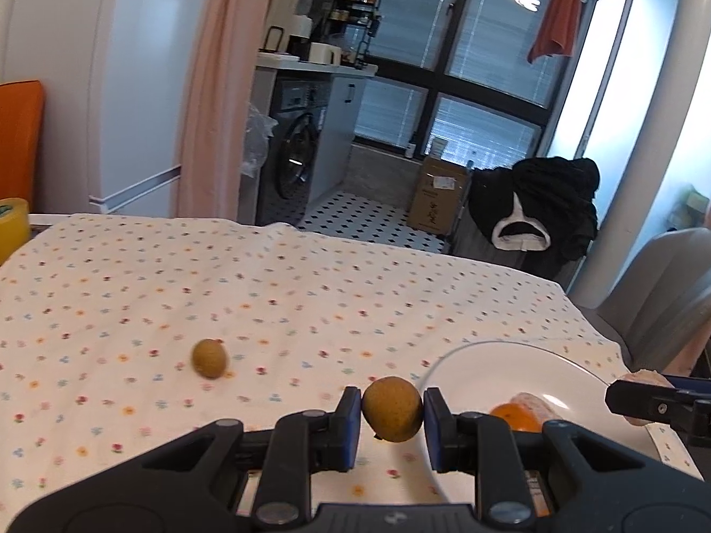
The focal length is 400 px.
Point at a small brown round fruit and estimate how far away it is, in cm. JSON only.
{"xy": [392, 409], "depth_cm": 13.3}
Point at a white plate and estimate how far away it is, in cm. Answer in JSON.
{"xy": [531, 368], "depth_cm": 32.1}
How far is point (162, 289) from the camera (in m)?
0.32
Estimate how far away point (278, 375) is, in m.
0.28
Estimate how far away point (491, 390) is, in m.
0.30
